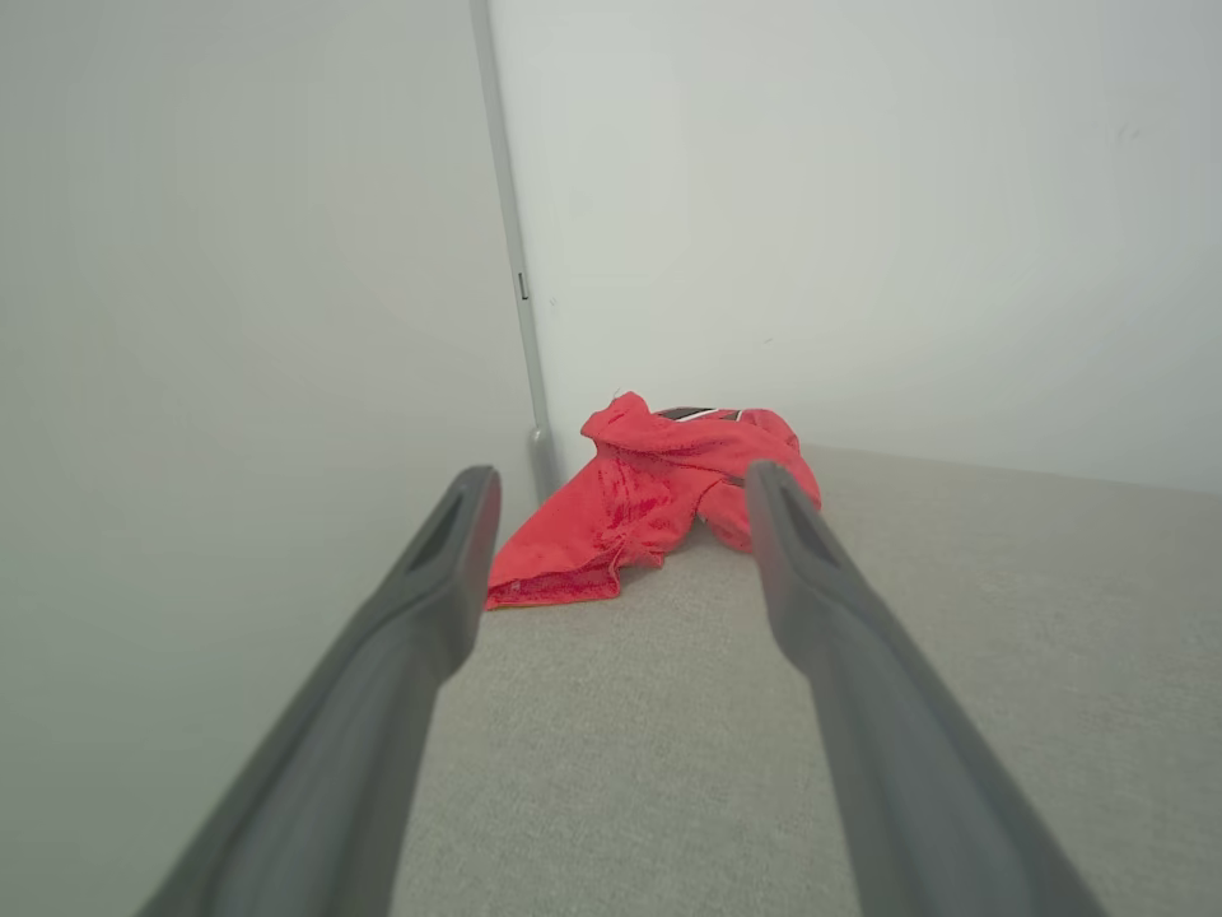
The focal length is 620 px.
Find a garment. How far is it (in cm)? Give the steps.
Position in the image: (652, 498)
Endpoints: (516, 531), (795, 434)
Size in pixels = sqrt((795 - 516)**2 + (531 - 434)**2) = 295 px
Physical size ~ 20.3 cm
Distance = focal length * physical size / size in pixels = 620 * 20.3 / 295 = 42.7 cm
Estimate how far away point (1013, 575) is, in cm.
34.7
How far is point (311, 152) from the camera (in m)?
0.540
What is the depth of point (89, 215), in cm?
39.9
